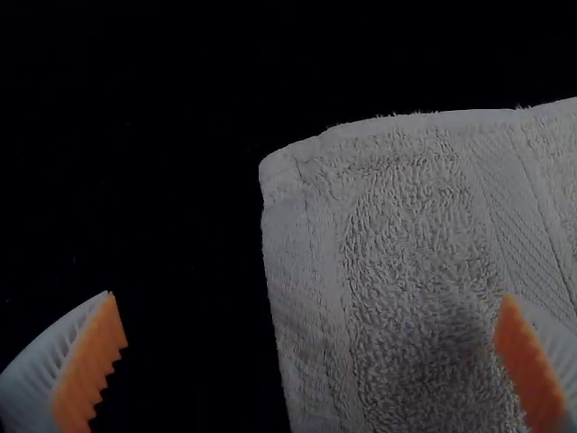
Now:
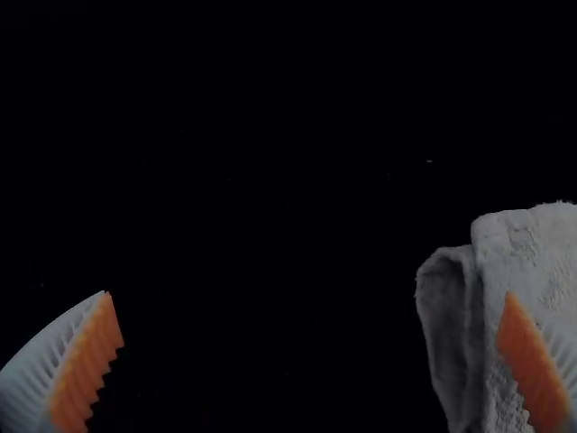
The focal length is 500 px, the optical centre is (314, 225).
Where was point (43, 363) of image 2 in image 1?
on the gripper
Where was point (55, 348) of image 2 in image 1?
on the gripper
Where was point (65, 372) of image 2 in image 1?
on the gripper
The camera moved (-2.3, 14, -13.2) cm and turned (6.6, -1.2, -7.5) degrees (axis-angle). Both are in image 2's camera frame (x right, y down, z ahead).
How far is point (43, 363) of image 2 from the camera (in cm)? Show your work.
In image 1: it moves with the camera, so can't triangulate
Depth ≈ 8.9 cm
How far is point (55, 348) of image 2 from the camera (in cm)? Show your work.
In image 1: it moves with the camera, so can't triangulate
Depth ≈ 9.4 cm
